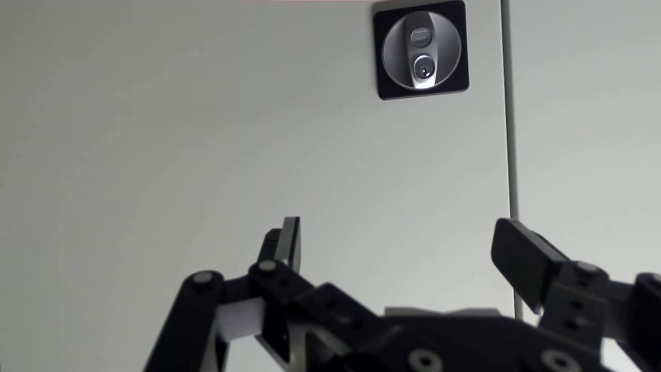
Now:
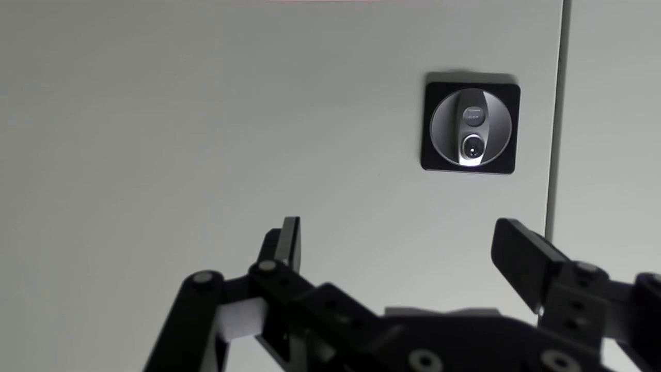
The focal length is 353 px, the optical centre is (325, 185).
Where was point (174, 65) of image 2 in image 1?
[131, 35]
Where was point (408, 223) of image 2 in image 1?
[374, 154]
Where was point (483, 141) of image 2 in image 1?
[433, 61]
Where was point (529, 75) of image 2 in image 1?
out of view
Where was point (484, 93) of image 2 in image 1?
[429, 13]
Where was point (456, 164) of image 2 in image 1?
[411, 89]
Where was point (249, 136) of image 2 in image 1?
[212, 93]
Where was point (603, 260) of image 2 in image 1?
[566, 160]
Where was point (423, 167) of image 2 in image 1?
[381, 98]
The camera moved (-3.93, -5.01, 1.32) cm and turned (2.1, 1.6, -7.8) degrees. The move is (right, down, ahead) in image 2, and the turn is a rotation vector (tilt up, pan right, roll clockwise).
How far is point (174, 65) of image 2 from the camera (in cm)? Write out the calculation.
In image 1: (131, 35)
Lens distortion: small
Corrected for the turn = (131, 35) rotated by (-2.1, -1.6, 7.8) degrees = (143, 23)
Parallax in y = 23 − 65 = -42 px
Pixels from centre = 23 − 185 = -162 px
Depth = (focal length × move down − pixels from centre × move ahead) / parallax = (353 × (-5.01) − (-162) × 1.32) / (-42) = (-1768.53 − (-213.84)) / (-42) = -1554.69 / (-42) = 37.0 cm
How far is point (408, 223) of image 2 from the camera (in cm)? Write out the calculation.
In image 1: (374, 154)
Lens distortion: small
Corrected for the turn = (374, 154) rotated by (-2.1, -1.6, 7.8) degrees = (367, 173)
Parallax in y = 173 − 223 = -50 px
Pixels from centre = 173 − 185 = -12 px
Depth = (focal length × move down − pixels from centre × move ahead) / parallax = (353 × (-5.01) − (-12) × 1.32) / (-50) = (-1768.53 − (-15.84)) / (-50) = -1752.69 / (-50) = 35.1 cm
